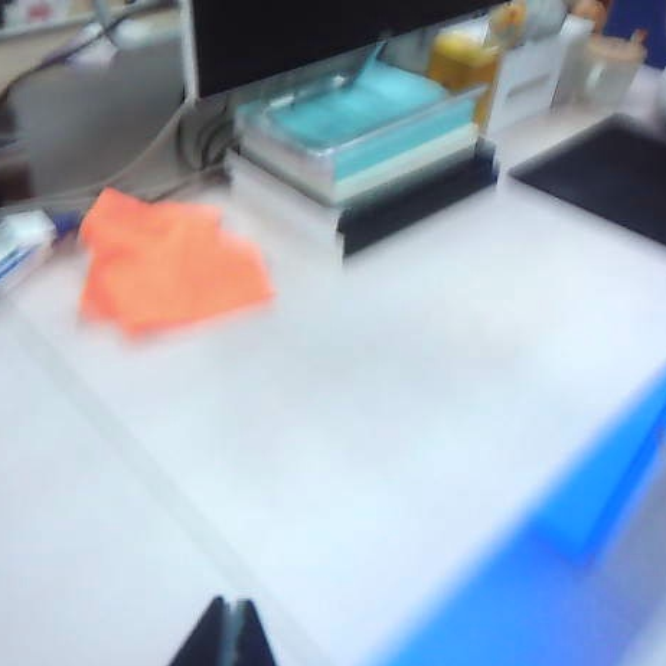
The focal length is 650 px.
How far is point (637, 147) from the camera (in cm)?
98.0
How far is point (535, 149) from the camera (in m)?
0.974
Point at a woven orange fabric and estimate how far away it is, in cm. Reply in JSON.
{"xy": [166, 267], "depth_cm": 67.9}
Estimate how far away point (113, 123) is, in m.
0.770
